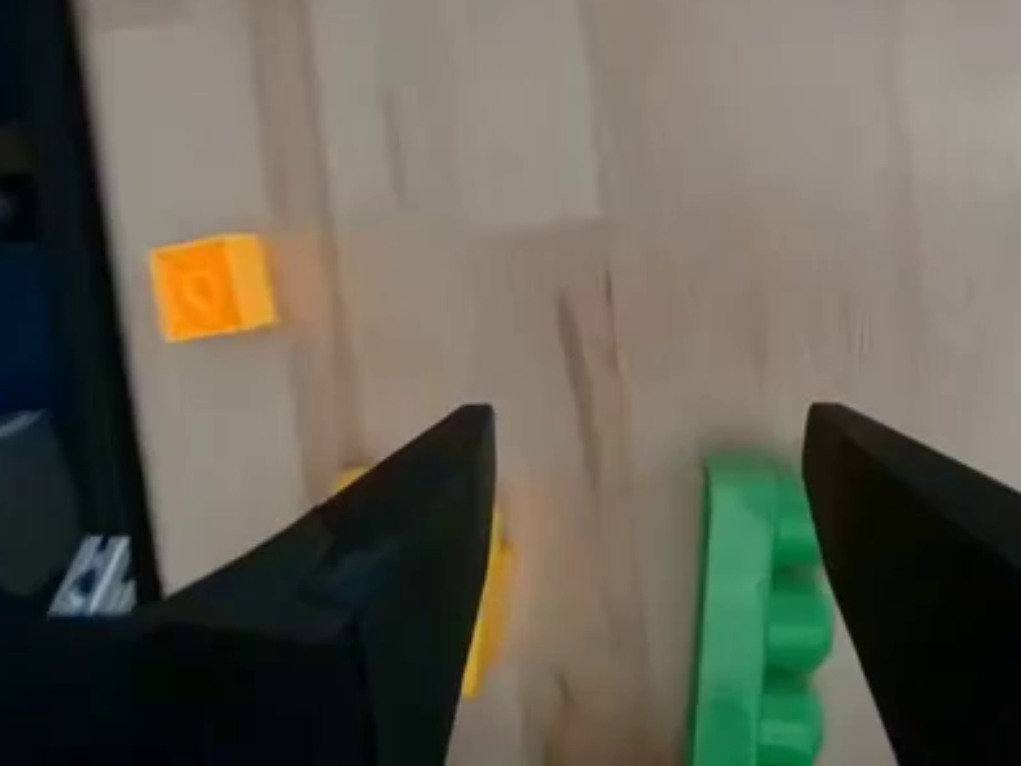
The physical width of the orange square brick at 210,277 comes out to 3.7 cm.
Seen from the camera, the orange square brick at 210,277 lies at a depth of 28.0 cm.
